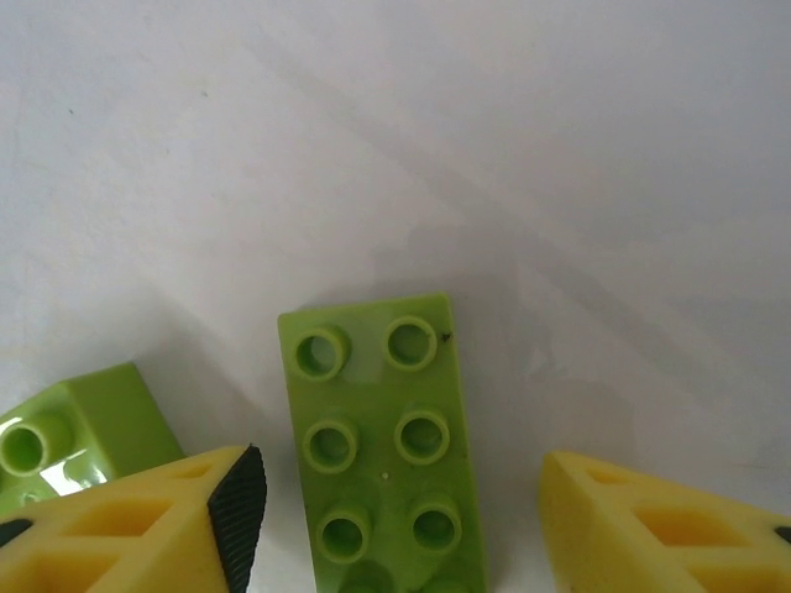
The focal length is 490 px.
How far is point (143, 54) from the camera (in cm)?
9.6
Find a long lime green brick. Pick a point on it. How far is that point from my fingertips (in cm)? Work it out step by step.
Where the fingertips would meet: pixel (400, 470), depth ≈ 9.4 cm
Long lime green brick: pixel (372, 367), depth ≈ 8.6 cm
Forward = object depth − fingertip depth = 8.6 − 9.4 = -0.8 cm
Right of the fingertips ≈ -0.5 cm
Down from the fingertips ≈ -2.1 cm
Total distance = √(forward² + right² + down²) = √((-0.8)² + (-0.5)² + (-2.1)²) = 2.3 cm
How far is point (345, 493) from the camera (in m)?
0.088
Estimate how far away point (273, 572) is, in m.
0.098
